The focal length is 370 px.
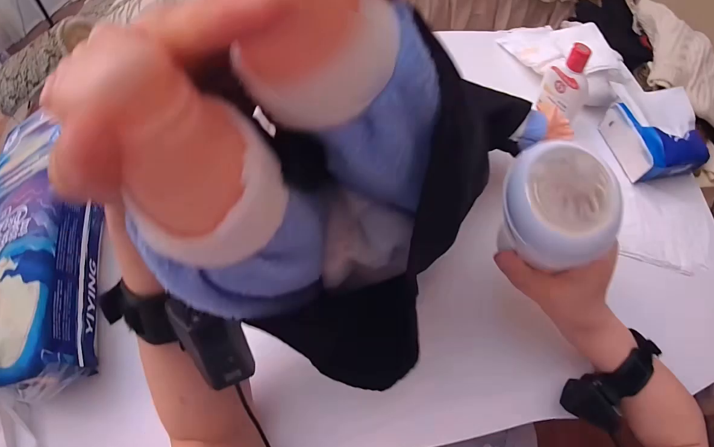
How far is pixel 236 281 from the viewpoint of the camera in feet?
0.408

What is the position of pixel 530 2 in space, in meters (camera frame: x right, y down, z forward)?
(0.596, -0.822, 1.045)

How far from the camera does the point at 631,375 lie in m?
0.232

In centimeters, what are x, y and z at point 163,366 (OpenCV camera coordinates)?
(-12.3, 8.4, 19.4)

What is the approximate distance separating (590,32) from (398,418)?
580 millimetres

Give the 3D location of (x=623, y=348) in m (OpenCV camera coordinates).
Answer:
(0.221, 0.096, 0.234)

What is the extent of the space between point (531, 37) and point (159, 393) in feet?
2.107

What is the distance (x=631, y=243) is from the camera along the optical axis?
13.79 inches

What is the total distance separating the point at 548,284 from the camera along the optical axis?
0.746ft

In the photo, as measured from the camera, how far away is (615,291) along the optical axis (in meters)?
0.341

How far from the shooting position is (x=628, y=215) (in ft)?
1.197

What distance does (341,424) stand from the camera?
28.5cm

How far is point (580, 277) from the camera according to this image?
0.224 meters

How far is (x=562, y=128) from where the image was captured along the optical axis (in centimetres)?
33.8
